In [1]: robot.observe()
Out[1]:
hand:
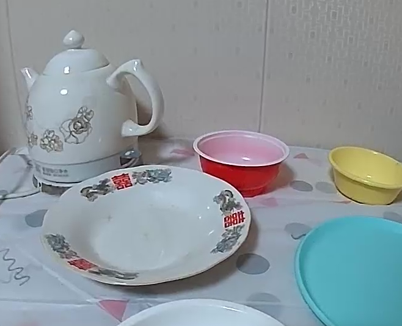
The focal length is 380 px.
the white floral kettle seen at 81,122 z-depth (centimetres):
42.4
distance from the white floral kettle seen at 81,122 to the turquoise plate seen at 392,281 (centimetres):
37.5
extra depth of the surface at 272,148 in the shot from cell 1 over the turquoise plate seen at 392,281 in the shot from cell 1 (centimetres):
17.3
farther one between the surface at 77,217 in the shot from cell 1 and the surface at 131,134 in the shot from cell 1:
surface at 131,134 in the shot from cell 1
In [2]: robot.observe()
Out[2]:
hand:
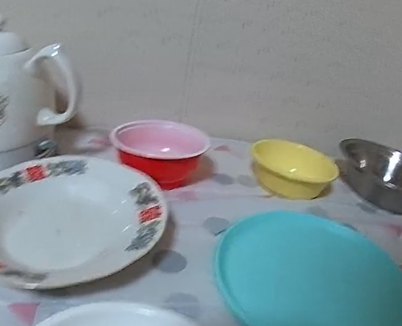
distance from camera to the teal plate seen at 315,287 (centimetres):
31.6
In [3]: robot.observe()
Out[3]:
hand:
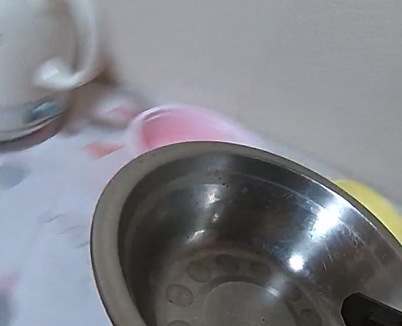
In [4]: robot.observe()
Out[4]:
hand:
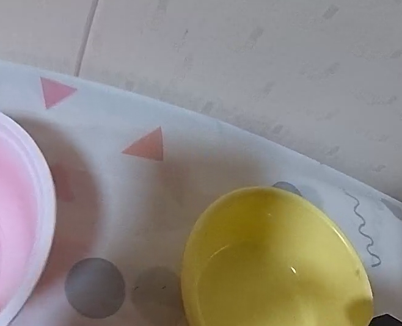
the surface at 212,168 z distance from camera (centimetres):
25.0
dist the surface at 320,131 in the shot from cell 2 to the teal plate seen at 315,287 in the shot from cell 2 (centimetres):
38.2
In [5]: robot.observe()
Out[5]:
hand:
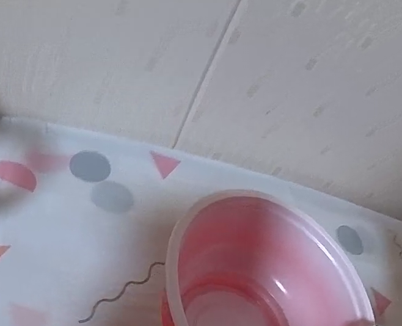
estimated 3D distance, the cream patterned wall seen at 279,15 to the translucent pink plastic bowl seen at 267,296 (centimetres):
18.8
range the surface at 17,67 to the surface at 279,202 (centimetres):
20.7
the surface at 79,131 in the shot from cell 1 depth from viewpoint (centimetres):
42.7
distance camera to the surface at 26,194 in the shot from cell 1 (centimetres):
45.5
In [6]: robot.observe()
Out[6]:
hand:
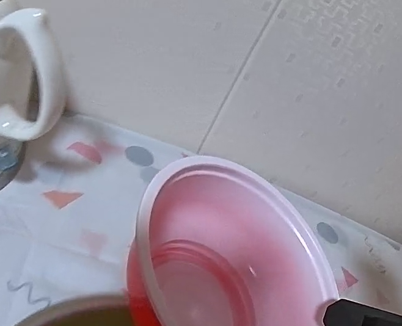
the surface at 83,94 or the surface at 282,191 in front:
surface at 83,94
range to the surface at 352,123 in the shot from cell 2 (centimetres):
64.3
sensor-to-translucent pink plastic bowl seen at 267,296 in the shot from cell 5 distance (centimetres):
20.1
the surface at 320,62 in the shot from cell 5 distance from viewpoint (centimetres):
27.5
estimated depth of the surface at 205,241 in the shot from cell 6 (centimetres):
19.7
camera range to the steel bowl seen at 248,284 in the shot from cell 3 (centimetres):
17.5
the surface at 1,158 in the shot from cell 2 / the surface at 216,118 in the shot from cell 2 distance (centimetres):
33.7
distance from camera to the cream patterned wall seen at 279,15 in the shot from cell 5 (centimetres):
24.8
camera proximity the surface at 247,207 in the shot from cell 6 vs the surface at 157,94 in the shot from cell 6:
surface at 247,207 in the shot from cell 6
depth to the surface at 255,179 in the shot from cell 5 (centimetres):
32.8
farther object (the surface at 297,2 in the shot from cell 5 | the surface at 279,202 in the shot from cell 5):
surface at 297,2 in the shot from cell 5
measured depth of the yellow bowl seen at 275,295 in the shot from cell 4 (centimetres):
21.1
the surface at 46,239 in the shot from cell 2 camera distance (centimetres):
32.3
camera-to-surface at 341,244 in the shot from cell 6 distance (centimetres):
41.6
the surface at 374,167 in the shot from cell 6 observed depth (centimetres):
45.4
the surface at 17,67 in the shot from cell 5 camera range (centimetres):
24.9
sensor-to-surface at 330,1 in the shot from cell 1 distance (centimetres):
52.0
